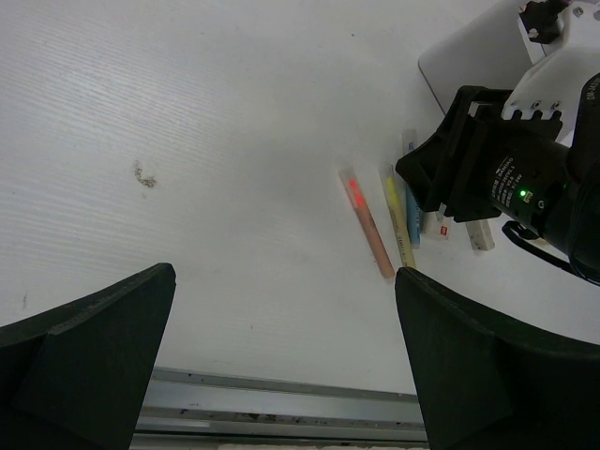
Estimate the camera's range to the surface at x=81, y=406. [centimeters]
8.7 centimeters.

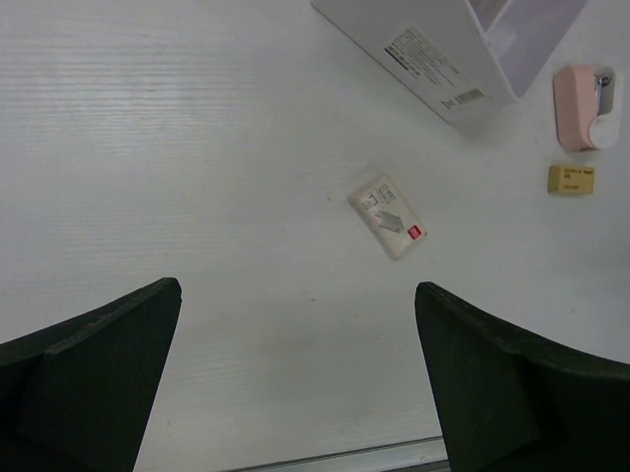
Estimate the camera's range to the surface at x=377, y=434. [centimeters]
29.8 centimeters.

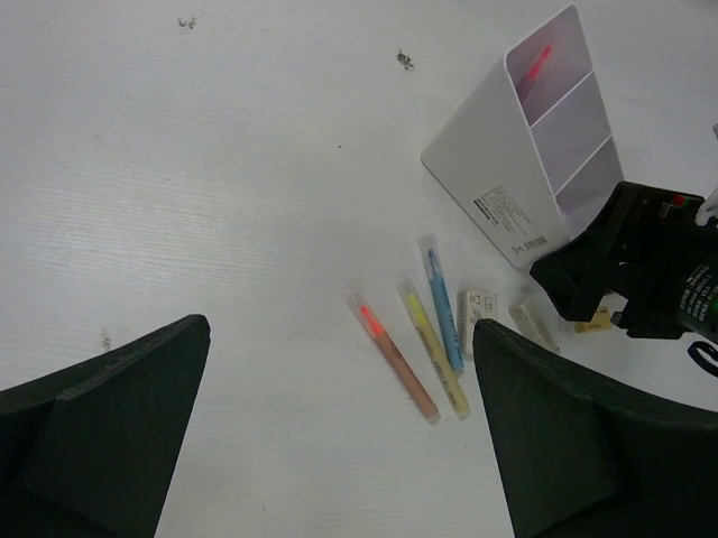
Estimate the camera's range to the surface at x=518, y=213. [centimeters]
35.4 centimeters.

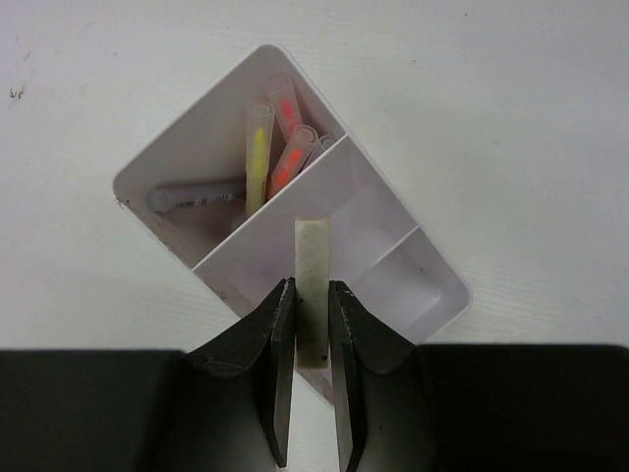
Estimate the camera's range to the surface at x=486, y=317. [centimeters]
25.7 centimeters.

